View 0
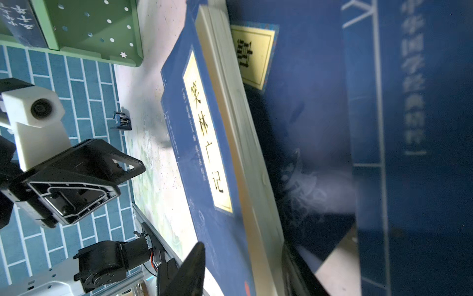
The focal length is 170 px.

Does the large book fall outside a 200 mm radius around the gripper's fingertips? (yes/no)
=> No.
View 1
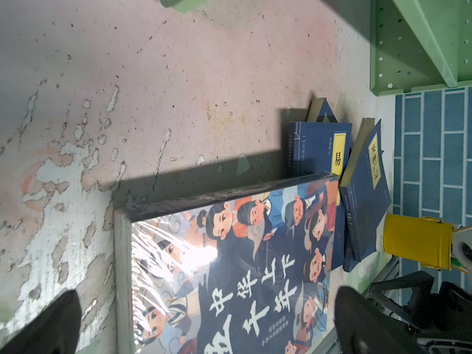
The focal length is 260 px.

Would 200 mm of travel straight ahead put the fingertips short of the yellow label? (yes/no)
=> Yes.
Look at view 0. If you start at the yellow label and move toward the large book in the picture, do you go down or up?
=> Down.
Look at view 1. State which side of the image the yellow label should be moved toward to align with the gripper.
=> Left.
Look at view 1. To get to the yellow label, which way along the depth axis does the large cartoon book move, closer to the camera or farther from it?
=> Farther.
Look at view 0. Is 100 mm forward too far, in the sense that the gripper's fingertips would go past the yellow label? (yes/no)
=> Yes.
